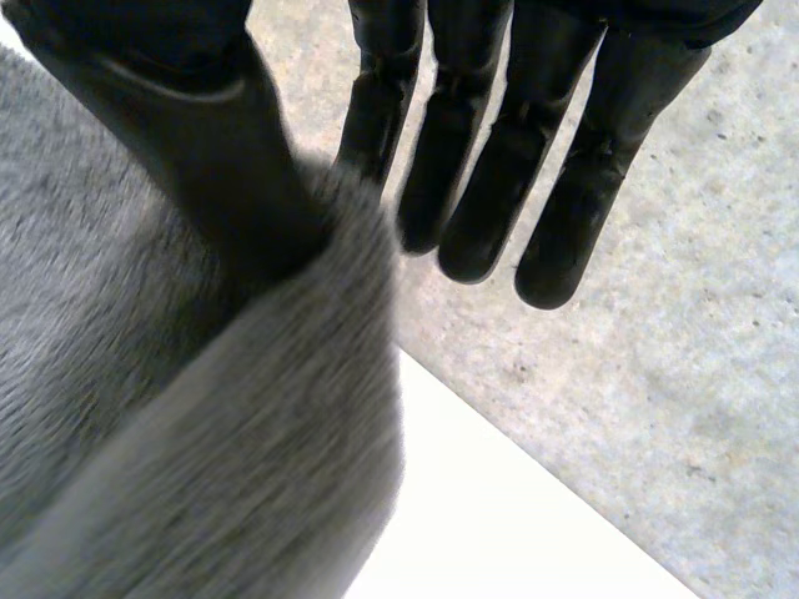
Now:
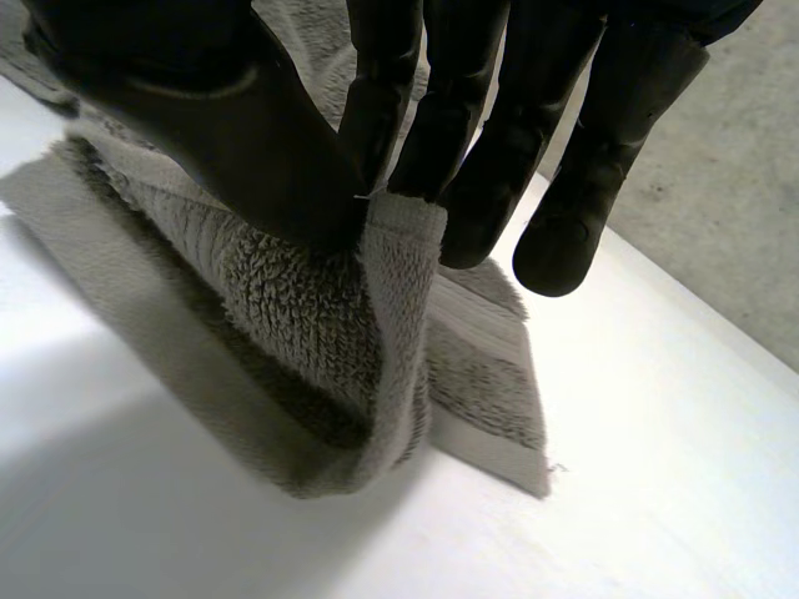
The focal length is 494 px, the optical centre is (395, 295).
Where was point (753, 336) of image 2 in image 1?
[637, 541]
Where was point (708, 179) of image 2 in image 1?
[571, 361]
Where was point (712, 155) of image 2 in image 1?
[572, 335]
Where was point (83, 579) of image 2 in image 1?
out of view
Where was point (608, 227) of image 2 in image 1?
[472, 408]
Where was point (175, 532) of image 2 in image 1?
out of view
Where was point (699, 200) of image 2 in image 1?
[565, 383]
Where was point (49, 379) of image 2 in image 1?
out of view
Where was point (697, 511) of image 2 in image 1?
out of view
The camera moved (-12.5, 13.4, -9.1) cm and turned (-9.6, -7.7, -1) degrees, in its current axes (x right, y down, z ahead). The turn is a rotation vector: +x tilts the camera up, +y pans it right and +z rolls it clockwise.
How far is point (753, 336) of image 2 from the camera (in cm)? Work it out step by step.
Match in image 1: (637, 541)
Lens distortion: small
Without the rotation = (637, 541) rotated by (9.6, 7.7, 1) degrees = (701, 464)
Parallax in y = 464 - 336 = 128 px
Pixels from centre = 464 - 295 = 169 px
Depth = (focal length * move down - pixels from centre * move ahead) / parallax = (494 * 13.4 - 169 * (-9.1)) / 128 = (6619.6 - (-1537.9)) / 128 = 8157.5 / 128 = 63.7 cm
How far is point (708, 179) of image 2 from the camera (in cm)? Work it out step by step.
Match in image 1: (571, 361)
Lens distortion: small
Without the rotation = (571, 361) rotated by (9.6, 7.7, 1) degrees = (648, 283)
Parallax in y = 283 - 179 = 104 px
Pixels from centre = 283 - 295 = -12 px
Depth = (focal length * move down - pixels from centre * move ahead) / parallax = (494 * 13.4 - (-12) * (-9.1)) / 104 = (6619.6 - 109.2) / 104 = 6510.4 / 104 = 62.6 cm
